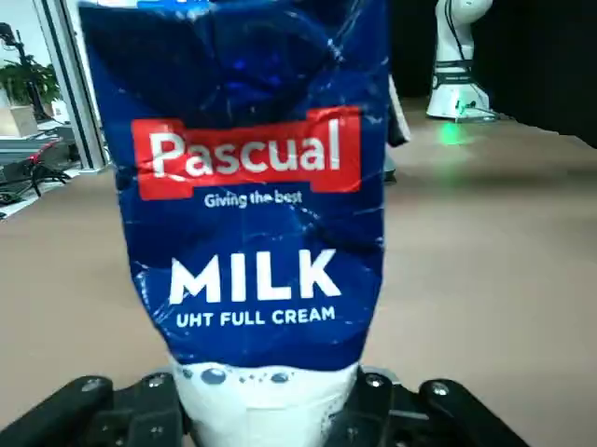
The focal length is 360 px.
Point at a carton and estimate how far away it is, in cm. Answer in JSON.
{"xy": [252, 206], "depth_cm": 8.4}
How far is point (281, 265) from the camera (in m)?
0.086
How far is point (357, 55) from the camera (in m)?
0.075
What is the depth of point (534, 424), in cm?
23.2
